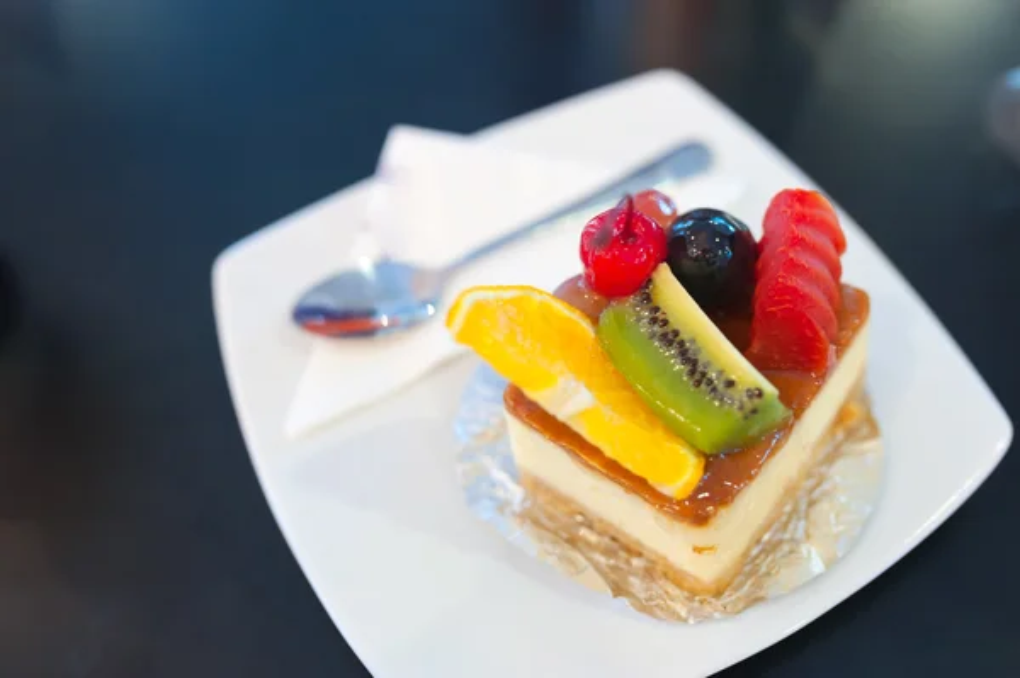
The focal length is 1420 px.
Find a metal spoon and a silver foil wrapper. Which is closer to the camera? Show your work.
Metal spoon: at (425, 286), depth ~ 40.3 cm
Silver foil wrapper: at (636, 575), depth ~ 33.8 cm
Compare the depths: 33.8 < 40.3
Closer to the camera: silver foil wrapper
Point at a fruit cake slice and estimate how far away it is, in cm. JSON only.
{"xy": [679, 378], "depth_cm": 30.7}
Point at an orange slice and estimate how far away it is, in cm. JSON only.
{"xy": [573, 378], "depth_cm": 31.6}
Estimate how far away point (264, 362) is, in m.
0.393
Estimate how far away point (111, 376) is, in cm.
40.5
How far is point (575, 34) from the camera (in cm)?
51.3
